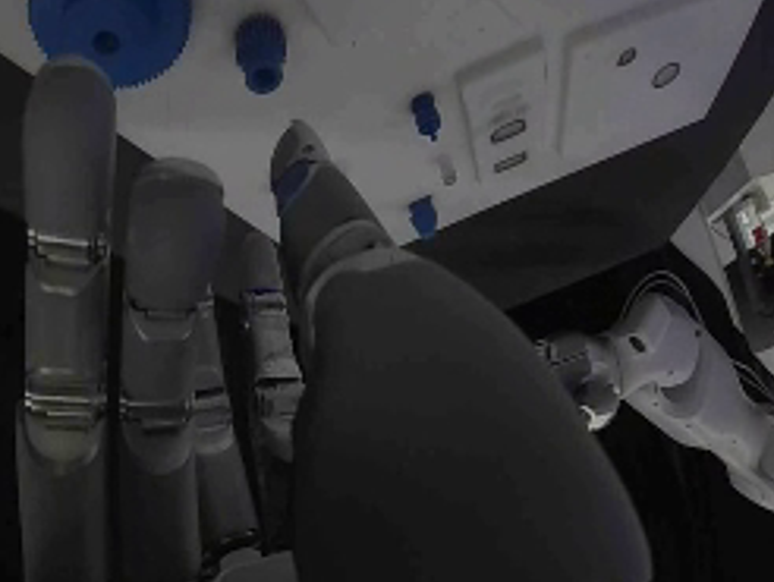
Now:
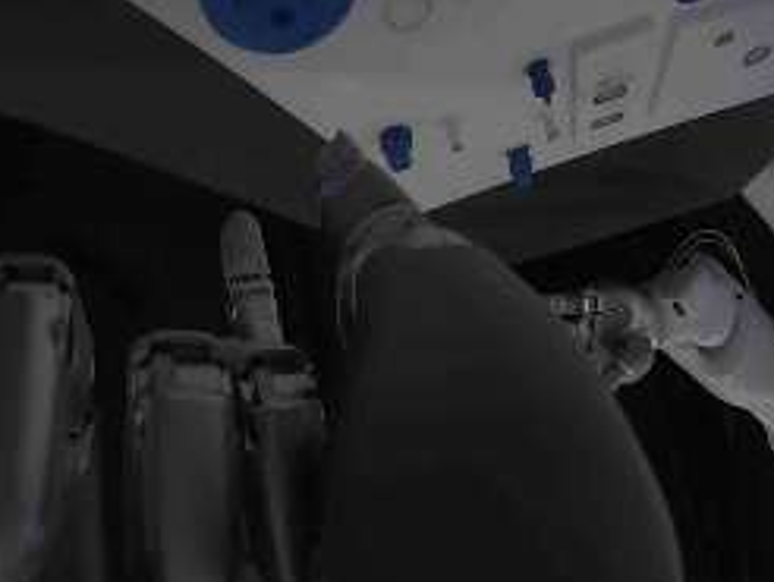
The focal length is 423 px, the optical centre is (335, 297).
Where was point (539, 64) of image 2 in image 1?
[423, 99]
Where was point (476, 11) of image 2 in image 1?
[327, 30]
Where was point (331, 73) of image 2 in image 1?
[190, 115]
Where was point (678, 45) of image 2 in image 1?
[575, 68]
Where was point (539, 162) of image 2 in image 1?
[444, 216]
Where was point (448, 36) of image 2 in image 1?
[310, 68]
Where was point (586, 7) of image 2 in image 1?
[464, 28]
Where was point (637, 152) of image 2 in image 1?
[551, 200]
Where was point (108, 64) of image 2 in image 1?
out of view
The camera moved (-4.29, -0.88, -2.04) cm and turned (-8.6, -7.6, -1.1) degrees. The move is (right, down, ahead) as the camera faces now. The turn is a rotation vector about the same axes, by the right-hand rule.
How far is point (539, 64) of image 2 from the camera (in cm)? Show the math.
Same point in image 1: (423, 99)
Lens distortion: too large to triangulate
Depth: about 21.8 cm
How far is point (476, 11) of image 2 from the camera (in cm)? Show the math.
Same point in image 1: (327, 30)
Lens distortion: too large to triangulate
Depth: about 16.3 cm
